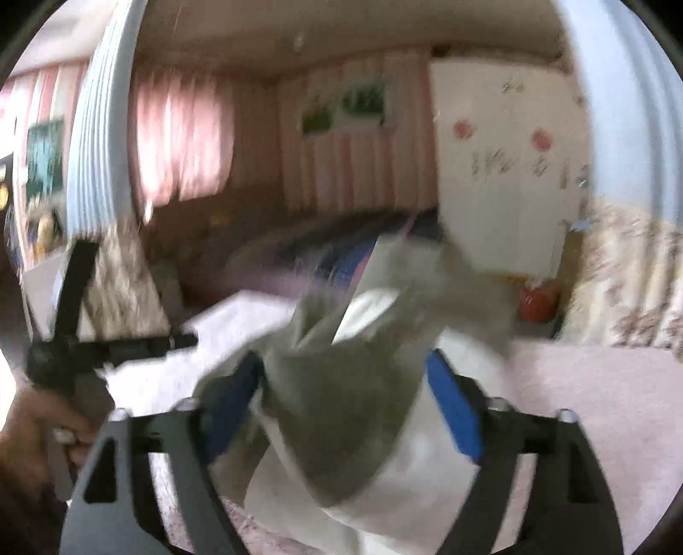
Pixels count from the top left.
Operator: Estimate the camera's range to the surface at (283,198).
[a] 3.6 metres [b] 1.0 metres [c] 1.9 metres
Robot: [a] 3.6 metres
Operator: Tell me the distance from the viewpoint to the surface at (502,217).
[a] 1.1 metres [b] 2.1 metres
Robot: [b] 2.1 metres
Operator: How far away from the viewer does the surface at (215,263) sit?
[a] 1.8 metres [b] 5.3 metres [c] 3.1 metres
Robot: [a] 1.8 metres
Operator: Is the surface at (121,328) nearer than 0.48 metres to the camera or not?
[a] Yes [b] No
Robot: [b] No
